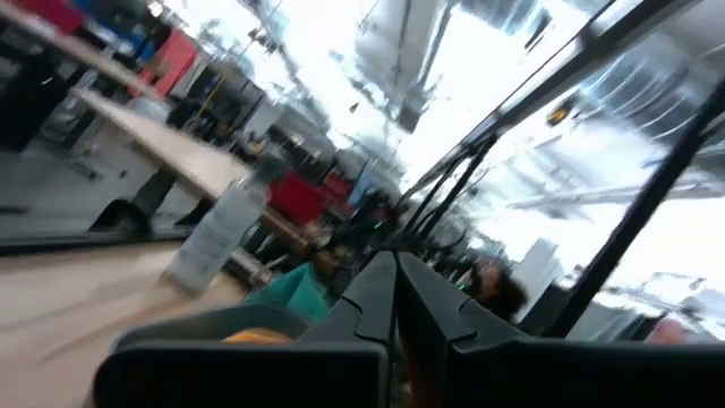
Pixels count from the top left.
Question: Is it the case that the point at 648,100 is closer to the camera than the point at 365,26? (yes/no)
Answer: yes

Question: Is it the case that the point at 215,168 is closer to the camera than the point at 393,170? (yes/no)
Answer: yes

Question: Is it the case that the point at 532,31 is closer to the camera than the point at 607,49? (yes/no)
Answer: no

